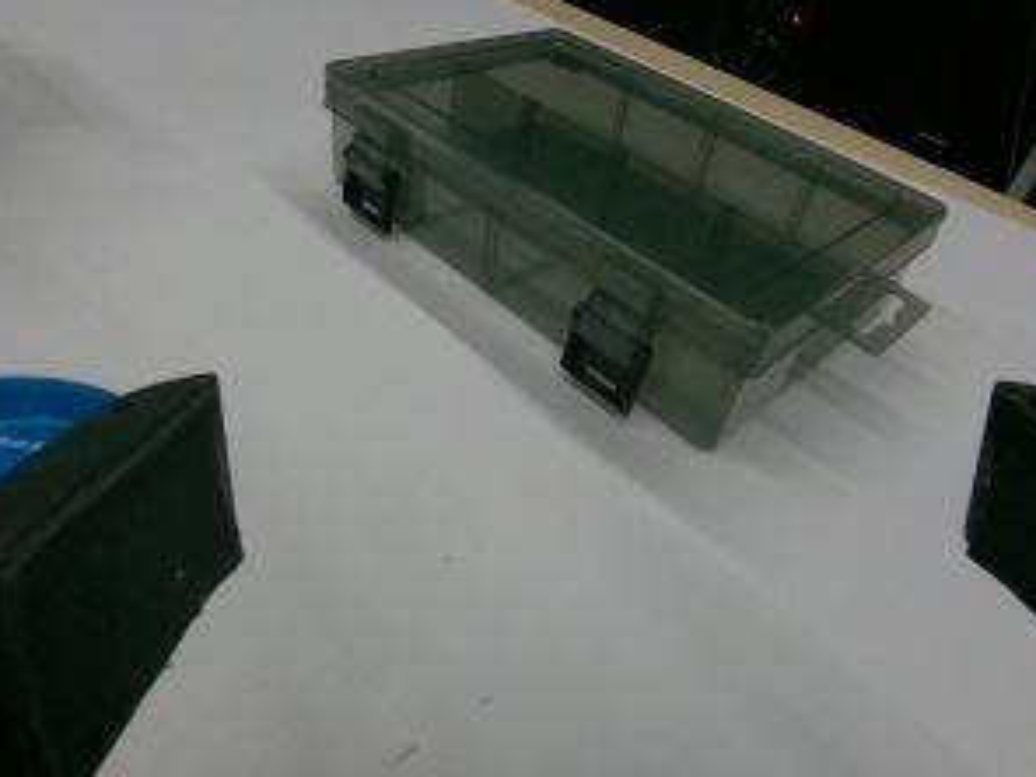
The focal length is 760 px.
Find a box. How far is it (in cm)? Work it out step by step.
Pixel: (698, 246)
Opposite edges: (327, 100), (878, 351)
Apparent size = sqrt((878 - 327)^2 + (351 - 100)^2) = 605 px
True size ≈ 21.1 cm
Distance from the camera = focal length * true size / apparent size = 760 * 21.1 / 605 = 26.5 cm
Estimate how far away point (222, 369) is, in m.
0.222
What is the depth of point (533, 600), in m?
0.180
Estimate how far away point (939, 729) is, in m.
0.169
